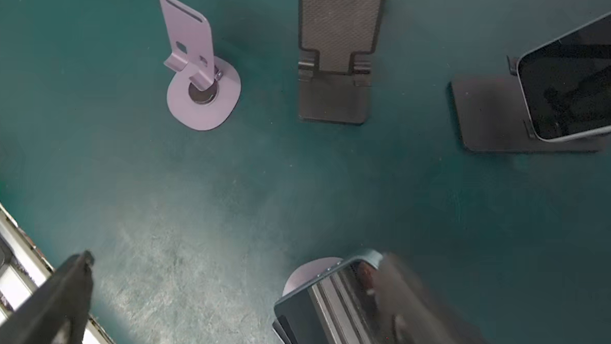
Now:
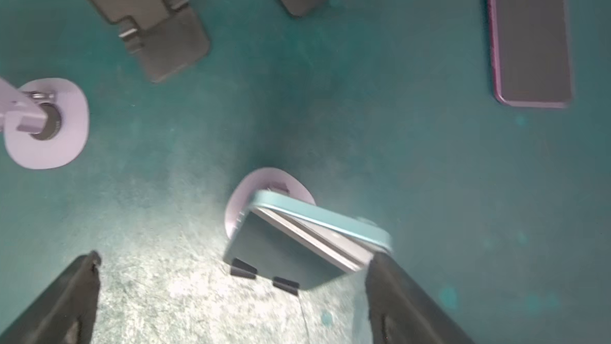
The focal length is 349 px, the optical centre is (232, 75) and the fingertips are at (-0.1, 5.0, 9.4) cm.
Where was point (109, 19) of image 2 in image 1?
[301, 43]
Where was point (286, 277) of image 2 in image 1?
out of view
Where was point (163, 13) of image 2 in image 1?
[344, 66]
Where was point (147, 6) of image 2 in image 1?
[336, 53]
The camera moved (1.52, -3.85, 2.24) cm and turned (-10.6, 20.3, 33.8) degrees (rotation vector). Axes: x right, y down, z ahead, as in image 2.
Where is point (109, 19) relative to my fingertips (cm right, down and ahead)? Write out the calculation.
Match in image 1: (301, 43)
Lens distortion: small
Corrected for the turn = (301, 43) rotated by (10.6, -20.3, -33.8) degrees = (133, -19)
Parallax in y = -19 - 19 = -38 px
Pixels from centre = -19 - 75 = -94 px
Depth = (focal length × move down - pixels from centre × move ahead) / parallax = (349 × (-3.85) - (-94) × 2.24) / (-38) = (-1343.65 - (-210.56)) / (-38) = -1133.09 / (-38) = 29.8 cm
Right of the camera ≈ -10.5 cm
Down from the camera ≈ -4.5 cm
From the fingertips = (right, down, depth) - fingertips = (-10.5, -4.5, 29.8) - (-0.1, 5.0, 9.4) = (-10.4, -9.5, 20.4) cm
Is that point where the fingertips would close? no
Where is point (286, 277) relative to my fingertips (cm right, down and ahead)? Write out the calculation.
Match in image 1: out of view, so can't triangulate
Depth by eye ≈ 26.0 cm
Right of the camera ≈ 4.0 cm
Down from the camera ≈ 14.2 cm
From the fingertips = (right, down, depth) - fingertips = (4.0, 14.2, 26.0) - (-0.1, 5.0, 9.4) = (4.1, 9.2, 16.6) cm
Is that point where the fingertips would close? no
